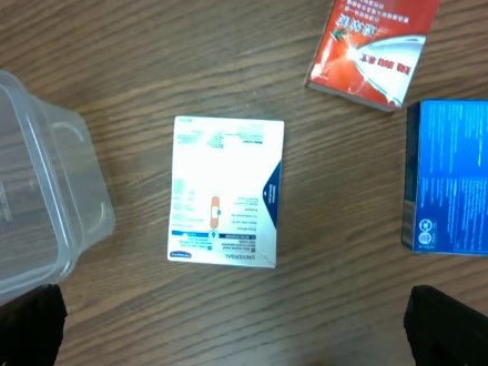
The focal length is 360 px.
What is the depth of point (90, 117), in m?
0.310
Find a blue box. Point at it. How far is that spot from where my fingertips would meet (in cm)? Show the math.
Where the fingertips would meet: at (228, 305), depth ≈ 9.5 cm
Blue box: at (473, 142), depth ≈ 25.6 cm
Forward = object depth − fingertip depth = 25.6 − 9.5 = 16.1 cm
Right of the fingertips ≈ 17.5 cm
Down from the fingertips ≈ -5.7 cm
Distance = √(forward² + right² + down²) = √(16.1² + 17.5² + (-5.7)²) = 24.5 cm
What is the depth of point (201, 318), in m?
0.307
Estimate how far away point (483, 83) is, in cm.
28.0
